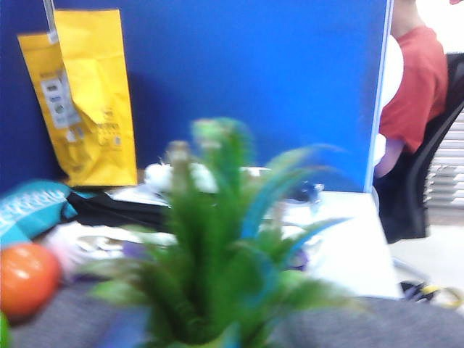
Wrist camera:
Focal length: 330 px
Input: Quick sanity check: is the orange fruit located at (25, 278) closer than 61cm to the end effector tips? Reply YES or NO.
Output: YES
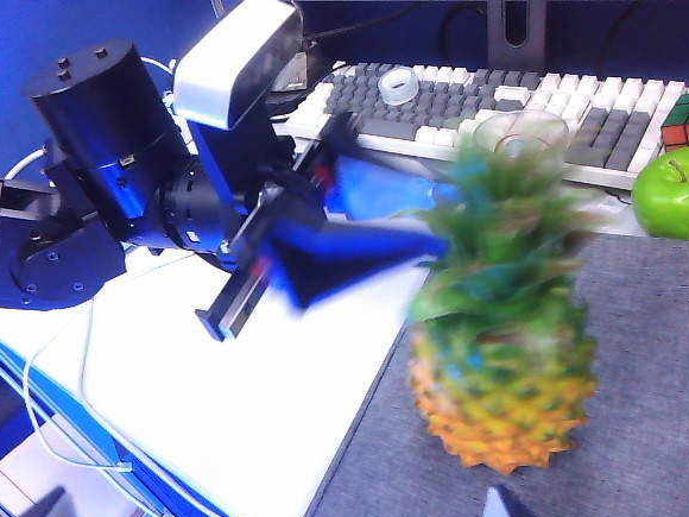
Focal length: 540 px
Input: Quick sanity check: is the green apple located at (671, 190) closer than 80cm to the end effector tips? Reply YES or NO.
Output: YES
